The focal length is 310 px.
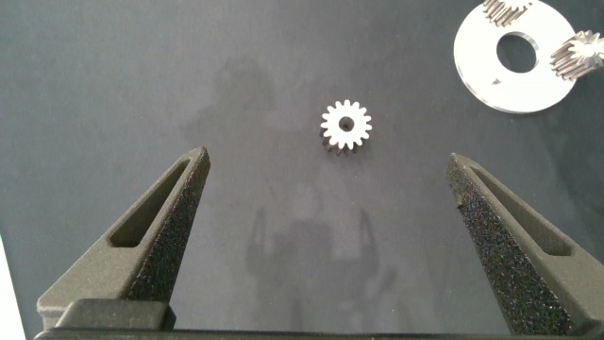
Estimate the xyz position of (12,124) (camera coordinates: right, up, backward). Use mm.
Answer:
(-314, 50, -330)

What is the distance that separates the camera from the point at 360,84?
343 mm

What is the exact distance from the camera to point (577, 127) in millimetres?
339

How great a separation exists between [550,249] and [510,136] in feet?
1.00

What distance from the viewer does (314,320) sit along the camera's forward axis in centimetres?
30.5

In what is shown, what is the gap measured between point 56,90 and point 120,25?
0.331 feet

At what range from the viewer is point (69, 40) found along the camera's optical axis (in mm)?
345

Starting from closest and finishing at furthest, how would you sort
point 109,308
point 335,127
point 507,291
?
point 109,308 < point 507,291 < point 335,127

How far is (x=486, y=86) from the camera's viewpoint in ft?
1.10

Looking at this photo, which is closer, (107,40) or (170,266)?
(170,266)

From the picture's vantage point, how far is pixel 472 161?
117 millimetres

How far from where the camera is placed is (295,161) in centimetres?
32.9

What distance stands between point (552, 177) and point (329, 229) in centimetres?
25.1

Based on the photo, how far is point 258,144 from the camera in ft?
1.09

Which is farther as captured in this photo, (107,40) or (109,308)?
(107,40)

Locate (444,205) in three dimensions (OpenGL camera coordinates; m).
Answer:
(0.152, -0.038, -0.324)

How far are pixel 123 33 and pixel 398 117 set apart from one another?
327mm

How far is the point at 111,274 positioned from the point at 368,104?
1.017 ft

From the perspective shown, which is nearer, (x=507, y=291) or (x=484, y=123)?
(x=507, y=291)

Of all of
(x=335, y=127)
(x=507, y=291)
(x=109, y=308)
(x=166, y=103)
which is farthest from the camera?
(x=166, y=103)

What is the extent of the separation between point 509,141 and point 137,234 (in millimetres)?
376

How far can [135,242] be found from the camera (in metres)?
0.09

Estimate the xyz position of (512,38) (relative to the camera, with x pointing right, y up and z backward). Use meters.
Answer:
(0.246, 0.153, -0.353)
